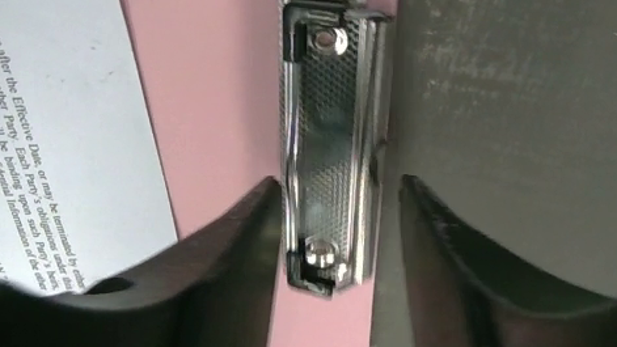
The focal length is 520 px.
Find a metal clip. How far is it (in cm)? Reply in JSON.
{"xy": [334, 39], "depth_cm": 13.7}
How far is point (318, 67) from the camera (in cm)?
14.0
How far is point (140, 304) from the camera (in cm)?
6.0
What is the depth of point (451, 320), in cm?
7.6
